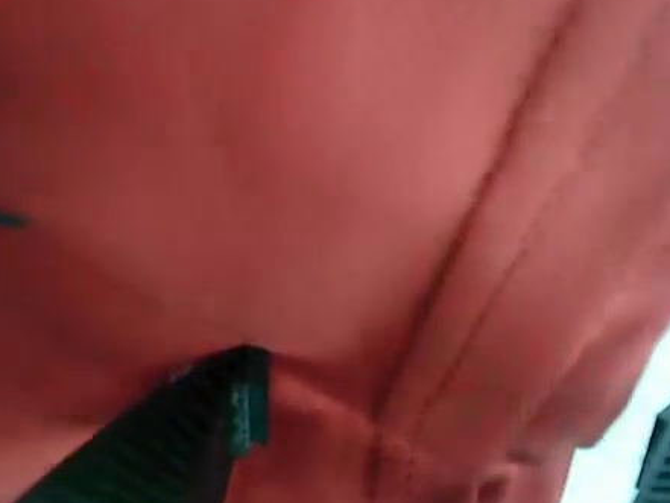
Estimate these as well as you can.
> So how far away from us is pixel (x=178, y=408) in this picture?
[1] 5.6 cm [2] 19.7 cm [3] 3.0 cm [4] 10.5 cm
[4] 10.5 cm
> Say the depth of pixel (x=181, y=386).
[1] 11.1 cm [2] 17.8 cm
[1] 11.1 cm
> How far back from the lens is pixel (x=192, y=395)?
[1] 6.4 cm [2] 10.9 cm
[2] 10.9 cm
